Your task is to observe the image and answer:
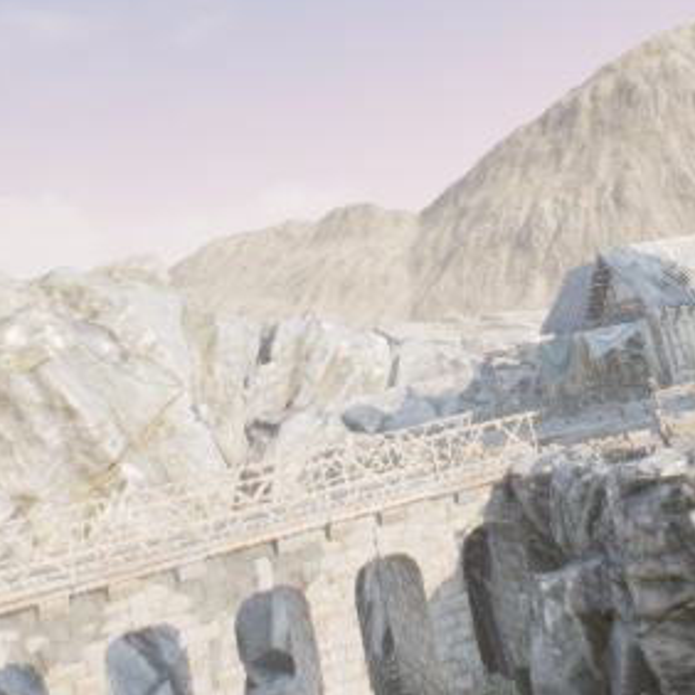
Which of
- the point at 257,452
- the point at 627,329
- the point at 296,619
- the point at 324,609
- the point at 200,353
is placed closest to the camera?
the point at 324,609

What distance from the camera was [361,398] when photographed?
41.0 m

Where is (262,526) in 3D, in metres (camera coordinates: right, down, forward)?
(-2.03, 4.21, 20.45)

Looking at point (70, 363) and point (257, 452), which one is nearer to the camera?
point (70, 363)

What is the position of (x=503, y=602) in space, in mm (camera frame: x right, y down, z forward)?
(4671, 7266, 24407)

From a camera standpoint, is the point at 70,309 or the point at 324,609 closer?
the point at 324,609

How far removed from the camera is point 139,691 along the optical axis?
2968 cm

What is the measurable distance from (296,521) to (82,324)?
22.4m

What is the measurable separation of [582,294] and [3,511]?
27246mm

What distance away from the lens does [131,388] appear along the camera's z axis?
37.8 meters

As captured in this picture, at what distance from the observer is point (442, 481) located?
21594 millimetres

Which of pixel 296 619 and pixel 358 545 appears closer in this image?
pixel 358 545

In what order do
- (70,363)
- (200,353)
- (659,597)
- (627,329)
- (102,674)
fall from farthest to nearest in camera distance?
(200,353) → (70,363) → (627,329) → (102,674) → (659,597)

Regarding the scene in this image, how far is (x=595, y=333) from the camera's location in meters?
31.7

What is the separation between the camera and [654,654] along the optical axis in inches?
635

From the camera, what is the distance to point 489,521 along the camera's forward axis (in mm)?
22169

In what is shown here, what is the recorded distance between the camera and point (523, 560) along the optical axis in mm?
22569

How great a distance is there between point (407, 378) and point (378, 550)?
23764 mm

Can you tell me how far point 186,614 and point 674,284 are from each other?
23.5 metres

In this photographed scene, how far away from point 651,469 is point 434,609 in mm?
7766

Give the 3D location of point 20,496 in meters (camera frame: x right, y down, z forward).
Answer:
(-12.78, 5.57, 33.09)

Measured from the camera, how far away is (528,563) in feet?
73.4

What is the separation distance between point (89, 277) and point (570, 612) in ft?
105
